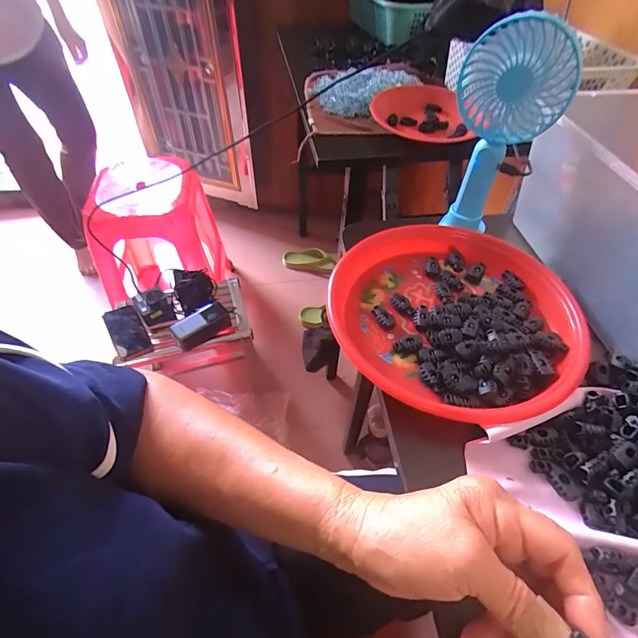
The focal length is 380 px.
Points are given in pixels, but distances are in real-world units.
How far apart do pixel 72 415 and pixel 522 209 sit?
51.1 cm

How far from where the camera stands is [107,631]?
167mm

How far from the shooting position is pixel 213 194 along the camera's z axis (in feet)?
5.621

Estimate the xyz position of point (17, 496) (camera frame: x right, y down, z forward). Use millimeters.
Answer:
(-133, 78, 169)

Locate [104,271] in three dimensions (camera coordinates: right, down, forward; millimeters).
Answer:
(-624, -137, 1112)

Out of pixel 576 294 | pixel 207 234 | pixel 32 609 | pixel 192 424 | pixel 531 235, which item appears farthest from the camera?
pixel 207 234

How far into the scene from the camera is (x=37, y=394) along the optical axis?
21.2 cm

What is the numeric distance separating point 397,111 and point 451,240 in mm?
361

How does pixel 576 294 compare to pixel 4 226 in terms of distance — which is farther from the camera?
pixel 4 226

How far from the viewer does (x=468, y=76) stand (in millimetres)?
360

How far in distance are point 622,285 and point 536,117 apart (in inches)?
6.86

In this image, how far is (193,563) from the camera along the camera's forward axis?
9.49 inches

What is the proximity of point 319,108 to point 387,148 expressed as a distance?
18.4cm

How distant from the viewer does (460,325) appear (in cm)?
35.6

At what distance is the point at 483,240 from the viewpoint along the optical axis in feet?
1.415

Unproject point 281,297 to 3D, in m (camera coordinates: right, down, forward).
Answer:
(-0.149, -0.084, 1.492)

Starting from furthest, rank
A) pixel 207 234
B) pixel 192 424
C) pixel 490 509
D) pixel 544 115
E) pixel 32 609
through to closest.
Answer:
1. pixel 207 234
2. pixel 544 115
3. pixel 192 424
4. pixel 490 509
5. pixel 32 609

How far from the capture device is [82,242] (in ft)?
4.964

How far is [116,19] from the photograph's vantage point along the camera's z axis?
1.248 m

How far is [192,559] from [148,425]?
10.2 centimetres

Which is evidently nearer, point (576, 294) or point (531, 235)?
point (576, 294)

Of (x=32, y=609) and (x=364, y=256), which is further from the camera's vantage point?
(x=364, y=256)

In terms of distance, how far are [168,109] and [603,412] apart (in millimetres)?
1856
